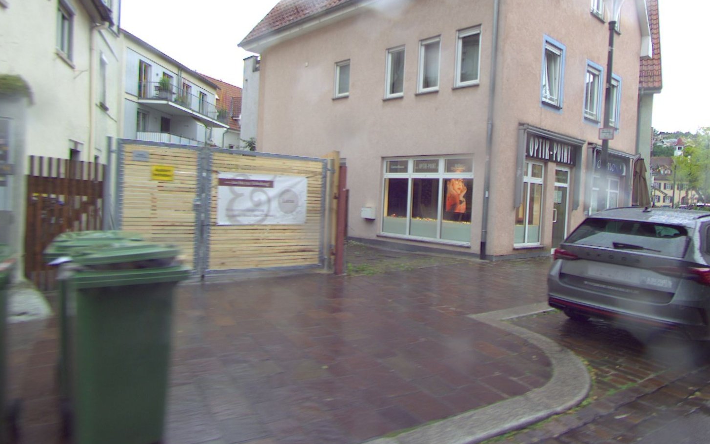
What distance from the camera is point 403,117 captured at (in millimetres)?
12216

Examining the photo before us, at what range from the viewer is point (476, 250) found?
10654 mm

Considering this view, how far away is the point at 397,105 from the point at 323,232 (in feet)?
17.9

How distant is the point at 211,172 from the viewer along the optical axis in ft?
23.1

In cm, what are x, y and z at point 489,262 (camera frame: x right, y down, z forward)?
(286, 81, 1015)

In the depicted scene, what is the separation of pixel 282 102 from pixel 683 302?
13.8 metres

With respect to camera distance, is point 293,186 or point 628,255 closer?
point 628,255

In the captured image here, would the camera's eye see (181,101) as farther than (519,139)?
Yes

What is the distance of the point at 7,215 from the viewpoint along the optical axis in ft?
16.4

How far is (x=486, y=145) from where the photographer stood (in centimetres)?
1033

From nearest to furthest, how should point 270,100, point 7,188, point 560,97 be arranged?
point 7,188 → point 560,97 → point 270,100

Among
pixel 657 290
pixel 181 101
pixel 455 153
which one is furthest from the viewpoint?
pixel 181 101

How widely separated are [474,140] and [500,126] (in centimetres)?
63

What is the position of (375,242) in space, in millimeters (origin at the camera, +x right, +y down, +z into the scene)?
(546, 539, 13020)

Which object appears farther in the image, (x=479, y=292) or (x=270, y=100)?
(x=270, y=100)

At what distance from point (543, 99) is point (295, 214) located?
726 centimetres

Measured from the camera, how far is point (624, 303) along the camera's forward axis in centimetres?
478

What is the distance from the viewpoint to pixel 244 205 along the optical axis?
7.38 meters

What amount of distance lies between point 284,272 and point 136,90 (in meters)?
30.2

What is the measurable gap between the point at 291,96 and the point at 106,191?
1030cm

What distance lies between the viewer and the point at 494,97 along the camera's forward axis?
10262 millimetres

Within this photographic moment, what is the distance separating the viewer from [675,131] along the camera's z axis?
29.2 meters

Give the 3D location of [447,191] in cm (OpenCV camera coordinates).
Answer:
(234, -74, 1209)
